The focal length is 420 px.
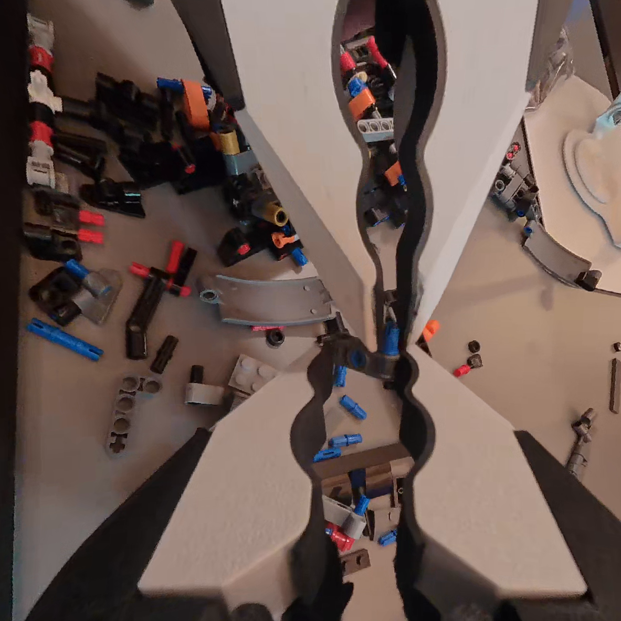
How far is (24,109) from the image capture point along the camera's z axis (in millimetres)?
190

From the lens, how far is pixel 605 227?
0.374 meters

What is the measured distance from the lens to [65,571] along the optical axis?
64mm

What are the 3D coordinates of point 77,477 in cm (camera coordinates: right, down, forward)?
(-8.3, 6.1, 15.6)

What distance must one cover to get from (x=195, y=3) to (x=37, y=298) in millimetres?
120

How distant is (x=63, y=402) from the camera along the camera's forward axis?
0.164 metres

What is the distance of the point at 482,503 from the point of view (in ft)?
0.223

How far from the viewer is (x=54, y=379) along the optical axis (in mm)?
166

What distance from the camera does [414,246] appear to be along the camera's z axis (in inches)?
4.09

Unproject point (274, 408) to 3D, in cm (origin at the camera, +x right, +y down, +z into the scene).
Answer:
(-0.8, 2.4, 9.9)

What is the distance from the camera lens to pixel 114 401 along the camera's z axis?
6.46 inches

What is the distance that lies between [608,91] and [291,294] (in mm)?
477

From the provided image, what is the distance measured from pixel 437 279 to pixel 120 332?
0.431 feet

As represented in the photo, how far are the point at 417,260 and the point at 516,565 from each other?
7.0 centimetres

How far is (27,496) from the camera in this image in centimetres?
14.9

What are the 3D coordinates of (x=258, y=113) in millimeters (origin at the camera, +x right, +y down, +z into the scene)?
(-9, -37, 94)
